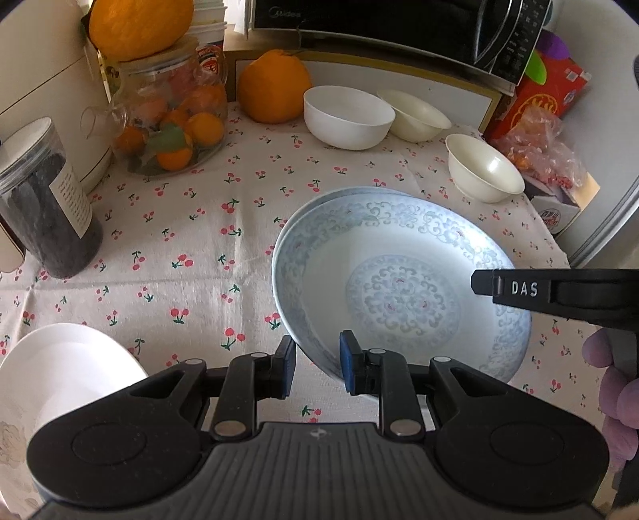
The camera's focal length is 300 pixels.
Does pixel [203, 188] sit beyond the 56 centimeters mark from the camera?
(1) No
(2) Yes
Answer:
(1)
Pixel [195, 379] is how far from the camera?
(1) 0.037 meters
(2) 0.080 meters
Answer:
(2)
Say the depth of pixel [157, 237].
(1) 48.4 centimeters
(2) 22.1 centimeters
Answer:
(2)
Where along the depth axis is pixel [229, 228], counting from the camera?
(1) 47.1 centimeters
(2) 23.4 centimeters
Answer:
(2)
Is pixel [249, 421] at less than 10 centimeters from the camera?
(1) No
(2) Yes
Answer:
(2)
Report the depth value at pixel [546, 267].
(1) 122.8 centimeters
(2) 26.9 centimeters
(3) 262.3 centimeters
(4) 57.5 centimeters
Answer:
(2)
